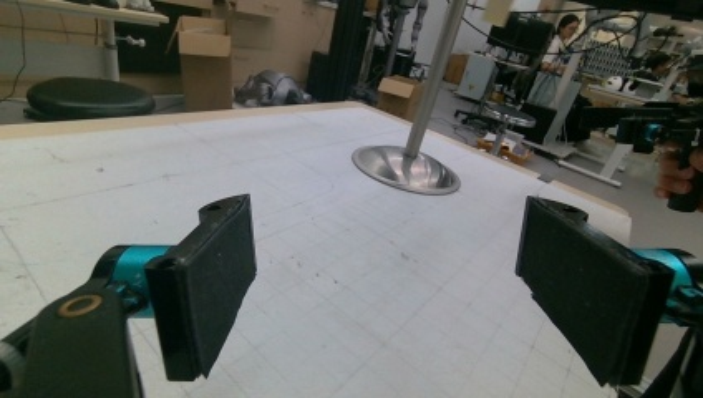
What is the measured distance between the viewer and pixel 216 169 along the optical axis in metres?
0.372

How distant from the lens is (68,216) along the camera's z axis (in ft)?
0.855

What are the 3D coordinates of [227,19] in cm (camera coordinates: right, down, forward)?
(-86.3, -125.7, 249.9)

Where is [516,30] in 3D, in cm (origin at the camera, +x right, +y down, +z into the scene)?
(157.0, -160.3, 340.4)

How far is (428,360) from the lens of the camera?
215 millimetres

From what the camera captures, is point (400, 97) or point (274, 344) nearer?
point (274, 344)

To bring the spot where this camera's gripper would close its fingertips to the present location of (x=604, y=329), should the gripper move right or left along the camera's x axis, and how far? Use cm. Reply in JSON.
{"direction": "right", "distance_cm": 4.0}

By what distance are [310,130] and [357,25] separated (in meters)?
1.210

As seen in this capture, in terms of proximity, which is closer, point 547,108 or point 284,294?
point 284,294

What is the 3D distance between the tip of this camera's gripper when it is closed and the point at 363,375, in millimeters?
122

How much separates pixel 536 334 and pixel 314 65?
3.413m

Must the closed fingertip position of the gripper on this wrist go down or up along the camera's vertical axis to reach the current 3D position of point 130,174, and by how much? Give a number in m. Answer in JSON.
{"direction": "up", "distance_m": 0.030}

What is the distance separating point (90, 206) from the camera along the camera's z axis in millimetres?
276

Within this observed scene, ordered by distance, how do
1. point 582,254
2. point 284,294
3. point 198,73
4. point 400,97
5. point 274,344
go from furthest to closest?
1. point 400,97
2. point 198,73
3. point 284,294
4. point 274,344
5. point 582,254

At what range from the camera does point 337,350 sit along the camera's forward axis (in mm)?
208

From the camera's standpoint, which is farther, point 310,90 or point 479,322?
point 310,90

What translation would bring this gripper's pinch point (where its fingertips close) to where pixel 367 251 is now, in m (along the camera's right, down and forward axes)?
(0.003, 0.036, 0.187)

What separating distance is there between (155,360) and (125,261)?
13.2cm

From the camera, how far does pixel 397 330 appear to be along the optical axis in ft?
0.757

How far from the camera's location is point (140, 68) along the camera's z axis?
2.360 m

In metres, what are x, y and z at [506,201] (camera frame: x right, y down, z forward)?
(0.201, 0.003, 0.466)

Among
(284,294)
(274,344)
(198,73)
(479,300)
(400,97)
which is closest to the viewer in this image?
(274,344)

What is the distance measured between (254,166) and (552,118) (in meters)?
3.537

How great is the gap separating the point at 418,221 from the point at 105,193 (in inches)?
11.10

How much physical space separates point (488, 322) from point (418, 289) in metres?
0.053

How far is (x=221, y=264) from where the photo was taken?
0.265ft

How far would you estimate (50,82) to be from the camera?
1.078 metres
